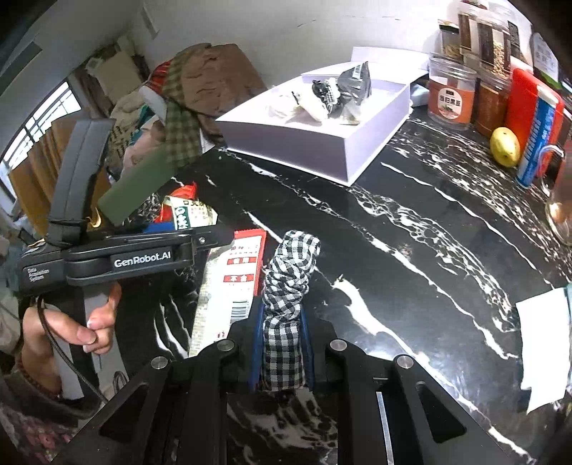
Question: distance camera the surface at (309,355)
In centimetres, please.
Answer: 7.3 centimetres.

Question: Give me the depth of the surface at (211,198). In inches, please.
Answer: 10.5 inches.

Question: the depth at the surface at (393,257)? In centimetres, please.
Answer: 16.2 centimetres.

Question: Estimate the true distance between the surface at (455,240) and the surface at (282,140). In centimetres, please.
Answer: 21.0 centimetres.

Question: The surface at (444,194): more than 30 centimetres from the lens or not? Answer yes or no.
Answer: No.

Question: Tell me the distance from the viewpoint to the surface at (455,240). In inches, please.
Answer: 6.0 inches.

